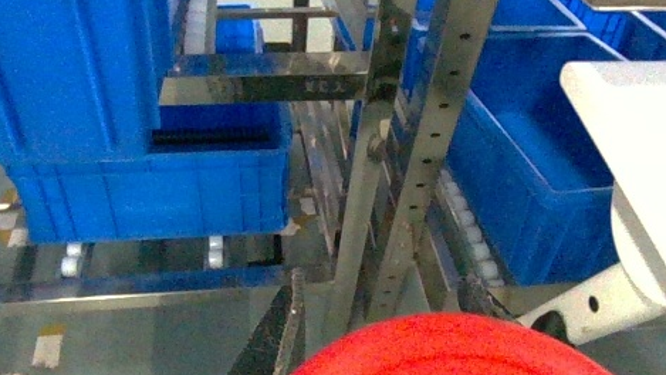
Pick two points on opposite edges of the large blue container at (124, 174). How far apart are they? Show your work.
True size ≈ 39.5 cm
Edge pixels: (13, 179), (287, 167)
Size in the image = √((287 − 13)² + (179 − 167)²) = 274 px
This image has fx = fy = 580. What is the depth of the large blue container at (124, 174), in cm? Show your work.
Depth = focal length × true size ÷ size in the image = 580 × 39.5 ÷ 274 = 83.6 cm
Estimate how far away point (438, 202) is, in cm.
94.0
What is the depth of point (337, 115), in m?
1.200
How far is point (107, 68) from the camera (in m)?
0.390
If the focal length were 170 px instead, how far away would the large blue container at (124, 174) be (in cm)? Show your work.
Depth = focal length × true size ÷ size in the image = 170 × 39.5 ÷ 274 = 24.5 cm
